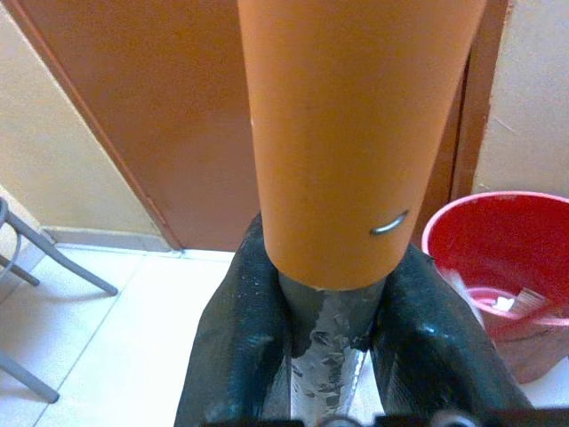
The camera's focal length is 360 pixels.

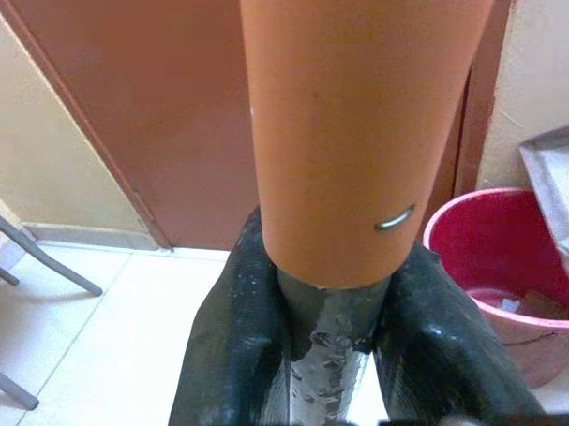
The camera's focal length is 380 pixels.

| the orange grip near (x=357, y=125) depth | 52 millimeters |
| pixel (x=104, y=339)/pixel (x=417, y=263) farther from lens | pixel (x=104, y=339) |
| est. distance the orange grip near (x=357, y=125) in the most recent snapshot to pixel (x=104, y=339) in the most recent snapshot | 1063 millimeters |
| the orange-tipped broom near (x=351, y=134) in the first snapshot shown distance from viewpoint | 53 millimeters |
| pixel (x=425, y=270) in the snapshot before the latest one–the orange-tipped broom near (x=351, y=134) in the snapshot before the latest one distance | 31 millimeters |
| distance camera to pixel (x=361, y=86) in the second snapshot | 48 millimeters |
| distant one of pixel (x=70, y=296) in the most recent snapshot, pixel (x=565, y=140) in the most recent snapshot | pixel (x=70, y=296) in the most recent snapshot |
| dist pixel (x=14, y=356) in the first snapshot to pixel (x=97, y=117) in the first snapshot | 684 millimeters |
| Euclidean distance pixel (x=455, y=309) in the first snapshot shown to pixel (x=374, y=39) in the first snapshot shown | 46 millimeters |
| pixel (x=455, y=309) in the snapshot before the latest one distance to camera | 62 millimeters |
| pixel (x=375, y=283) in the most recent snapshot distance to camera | 63 millimeters |
